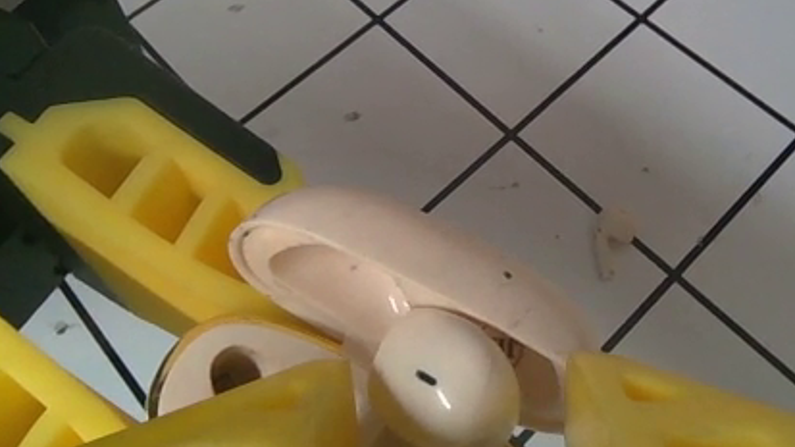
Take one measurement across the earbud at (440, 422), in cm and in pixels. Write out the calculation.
Actual size ~ 1.6 cm
Opposite edges: (387, 426), (518, 417)
Size in the image = sqrt((518 - 387)**2 + (426 - 417)**2) = 131 px
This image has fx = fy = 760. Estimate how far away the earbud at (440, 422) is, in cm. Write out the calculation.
Depth = focal length * actual size / size in the image = 760 * 1.6 / 131 = 9.3 cm
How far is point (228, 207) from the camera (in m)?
0.113
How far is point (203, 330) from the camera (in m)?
0.100
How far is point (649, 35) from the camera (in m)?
0.401
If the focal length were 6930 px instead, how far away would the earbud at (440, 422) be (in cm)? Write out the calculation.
Depth = focal length * actual size / size in the image = 6930 * 1.6 / 131 = 84.6 cm
